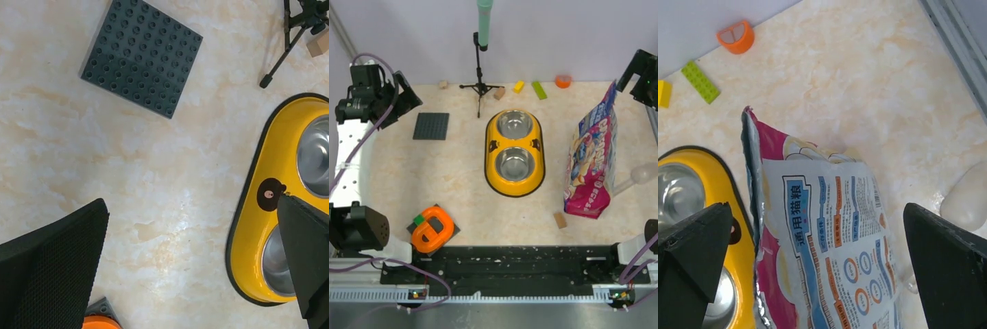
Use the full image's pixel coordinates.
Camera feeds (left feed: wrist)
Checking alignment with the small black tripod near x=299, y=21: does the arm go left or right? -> right
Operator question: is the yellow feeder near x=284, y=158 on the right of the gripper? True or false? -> true
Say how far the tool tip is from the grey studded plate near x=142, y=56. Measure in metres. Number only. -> 0.302
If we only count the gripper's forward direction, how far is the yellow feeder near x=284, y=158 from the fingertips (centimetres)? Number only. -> 22.3
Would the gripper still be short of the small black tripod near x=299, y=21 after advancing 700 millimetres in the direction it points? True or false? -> false
